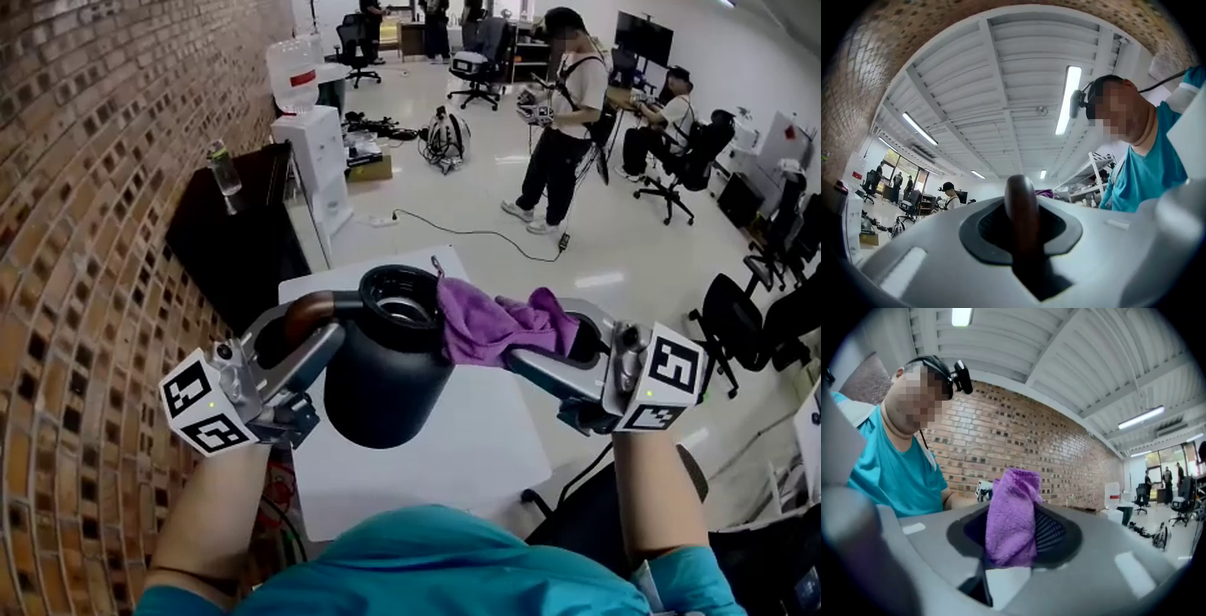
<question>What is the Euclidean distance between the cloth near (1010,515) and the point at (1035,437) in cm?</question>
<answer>~102.2 cm</answer>
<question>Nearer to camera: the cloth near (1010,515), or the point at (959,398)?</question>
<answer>the cloth near (1010,515)</answer>
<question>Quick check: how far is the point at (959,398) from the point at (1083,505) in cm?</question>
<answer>~222.8 cm</answer>
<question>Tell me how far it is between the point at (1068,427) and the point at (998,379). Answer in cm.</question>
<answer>~130.6 cm</answer>
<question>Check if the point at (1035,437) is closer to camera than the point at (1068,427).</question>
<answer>yes</answer>
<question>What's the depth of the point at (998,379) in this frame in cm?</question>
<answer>~102.0 cm</answer>
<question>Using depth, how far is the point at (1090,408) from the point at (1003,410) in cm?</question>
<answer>~196.4 cm</answer>
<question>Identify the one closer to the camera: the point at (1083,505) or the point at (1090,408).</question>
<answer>the point at (1083,505)</answer>
